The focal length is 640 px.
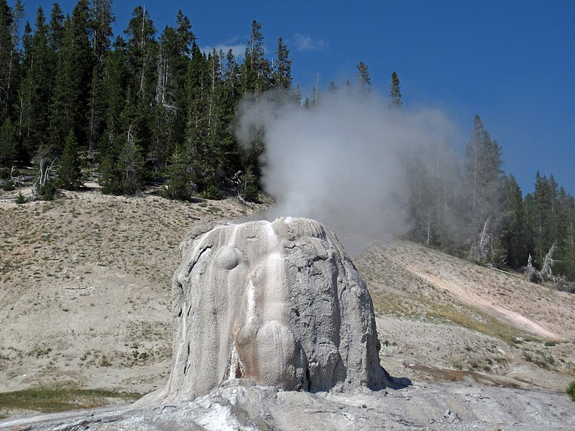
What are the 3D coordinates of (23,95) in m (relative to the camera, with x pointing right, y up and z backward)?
(-24.26, 11.06, -59.12)

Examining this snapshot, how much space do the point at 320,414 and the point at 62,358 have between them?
16175 millimetres

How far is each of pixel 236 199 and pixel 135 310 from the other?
23671mm

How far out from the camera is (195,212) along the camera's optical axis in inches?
1767

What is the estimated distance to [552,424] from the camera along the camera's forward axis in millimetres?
10984

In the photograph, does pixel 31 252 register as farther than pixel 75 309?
Yes

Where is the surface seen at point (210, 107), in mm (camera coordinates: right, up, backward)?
(-6548, 9253, -55062)

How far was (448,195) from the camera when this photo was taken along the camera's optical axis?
71.0 meters

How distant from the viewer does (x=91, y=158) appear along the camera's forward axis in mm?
56594

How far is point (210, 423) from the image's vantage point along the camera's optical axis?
961 cm

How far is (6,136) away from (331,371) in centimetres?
4663

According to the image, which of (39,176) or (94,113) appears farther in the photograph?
(94,113)

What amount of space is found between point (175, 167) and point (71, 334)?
2301 centimetres

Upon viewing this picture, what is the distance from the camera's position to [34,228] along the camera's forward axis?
36719 mm

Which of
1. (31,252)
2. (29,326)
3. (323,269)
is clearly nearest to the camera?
(323,269)

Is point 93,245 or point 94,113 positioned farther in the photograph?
point 94,113

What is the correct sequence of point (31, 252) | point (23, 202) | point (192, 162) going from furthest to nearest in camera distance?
point (192, 162) > point (23, 202) > point (31, 252)

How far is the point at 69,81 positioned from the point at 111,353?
4172 cm

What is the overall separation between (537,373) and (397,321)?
7.67 meters

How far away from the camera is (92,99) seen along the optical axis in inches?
2388

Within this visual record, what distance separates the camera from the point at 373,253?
4575cm

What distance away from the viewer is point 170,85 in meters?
66.3

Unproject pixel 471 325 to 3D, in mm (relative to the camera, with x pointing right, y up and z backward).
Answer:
(9709, -5833, -34031)
